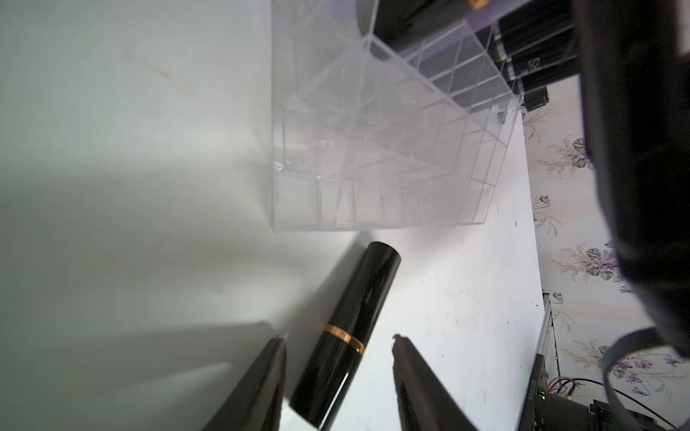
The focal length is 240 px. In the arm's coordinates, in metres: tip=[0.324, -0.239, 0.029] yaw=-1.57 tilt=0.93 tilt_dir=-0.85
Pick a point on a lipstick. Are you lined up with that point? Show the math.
Lipstick: pixel (327, 378)
Going straight down, the gripper lands at: (321, 340)
Offset right in the image: about -0.001 m
Offset up in the image: about -0.013 m
Image right, in the arm's axes = (cos(yaw), sin(yaw)) = (cos(-1.57), sin(-1.57)) = (0.001, -1.000)
Image up, in the arm's axes = (-sin(yaw), cos(yaw)) = (1.000, 0.001)
Move = offset right * image right + offset up * image up = -0.001 * (0.001, -1.000) + (-0.013) * (1.000, 0.001) = (-0.013, 0.001) m
Target = tip + move = (0.324, -0.239) + (-0.013, 0.001) = (0.311, -0.238) m
Length of the move = sqrt((-0.013)^2 + 0.001^2) = 0.013 m
Lined up (within 0.02 m)? 0.013 < 0.02, so yes
